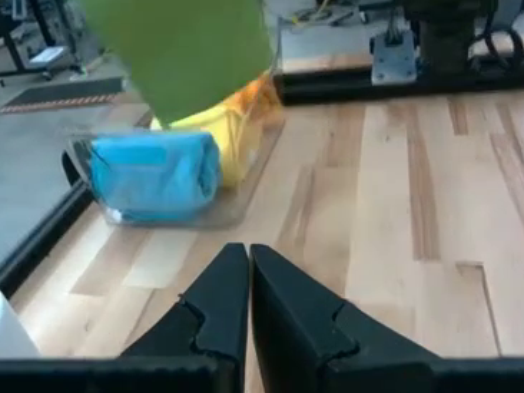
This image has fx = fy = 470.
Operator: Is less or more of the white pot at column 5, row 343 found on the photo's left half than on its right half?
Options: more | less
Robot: more
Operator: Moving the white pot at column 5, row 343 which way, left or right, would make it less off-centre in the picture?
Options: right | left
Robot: right
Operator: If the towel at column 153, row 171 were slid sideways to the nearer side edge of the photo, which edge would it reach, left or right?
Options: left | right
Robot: left
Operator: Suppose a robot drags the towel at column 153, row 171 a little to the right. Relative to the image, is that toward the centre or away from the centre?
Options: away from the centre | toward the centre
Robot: toward the centre
